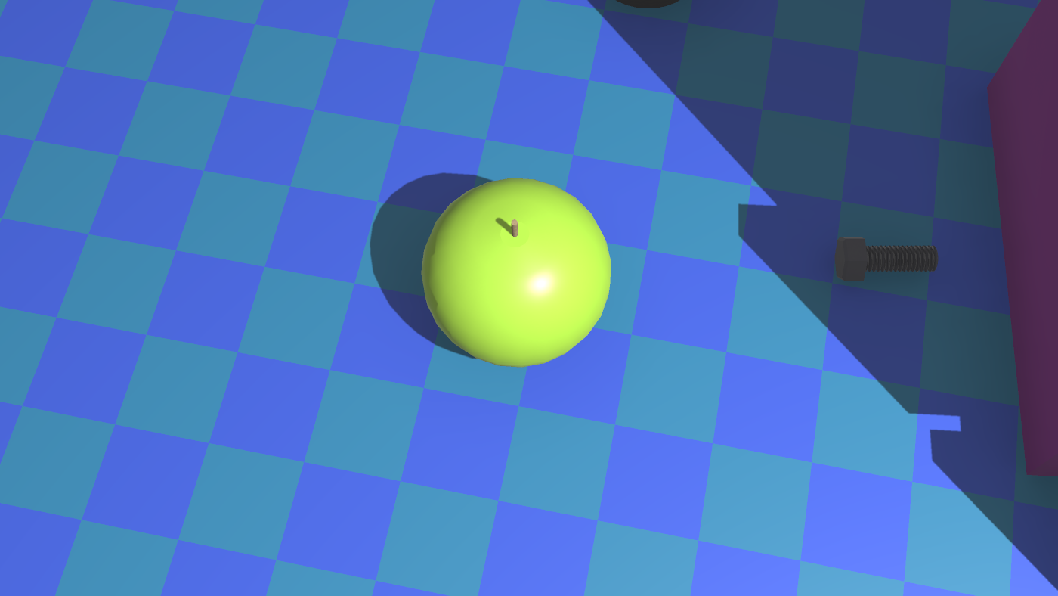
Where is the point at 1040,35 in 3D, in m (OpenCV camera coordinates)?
(0.220, -0.113, 0.519)

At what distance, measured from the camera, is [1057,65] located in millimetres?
498

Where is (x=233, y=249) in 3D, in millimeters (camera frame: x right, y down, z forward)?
(-135, -22, 553)

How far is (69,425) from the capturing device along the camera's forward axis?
0.52 m

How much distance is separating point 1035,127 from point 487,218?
242mm

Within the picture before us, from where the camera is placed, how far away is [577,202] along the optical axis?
0.50 meters

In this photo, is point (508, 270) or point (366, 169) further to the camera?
point (366, 169)

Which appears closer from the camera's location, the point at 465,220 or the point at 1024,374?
the point at 465,220

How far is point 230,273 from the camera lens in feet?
1.80

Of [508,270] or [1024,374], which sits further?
[1024,374]

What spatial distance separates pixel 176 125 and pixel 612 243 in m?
0.22

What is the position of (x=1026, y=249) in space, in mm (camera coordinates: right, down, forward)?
(215, -21, 522)

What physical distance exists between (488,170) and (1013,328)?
247mm

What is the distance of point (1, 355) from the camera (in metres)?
0.53

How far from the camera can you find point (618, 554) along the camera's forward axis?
497mm

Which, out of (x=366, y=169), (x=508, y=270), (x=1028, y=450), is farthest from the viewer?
(x=366, y=169)

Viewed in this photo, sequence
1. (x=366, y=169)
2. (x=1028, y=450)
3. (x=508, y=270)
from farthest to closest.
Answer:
1. (x=366, y=169)
2. (x=1028, y=450)
3. (x=508, y=270)

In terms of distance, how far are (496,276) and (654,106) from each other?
157 mm

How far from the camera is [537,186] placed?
1.613 feet

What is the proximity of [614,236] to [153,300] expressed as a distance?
210mm

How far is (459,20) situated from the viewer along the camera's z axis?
0.60 metres

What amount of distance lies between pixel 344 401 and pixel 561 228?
12.7 centimetres

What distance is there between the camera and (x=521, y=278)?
469 millimetres
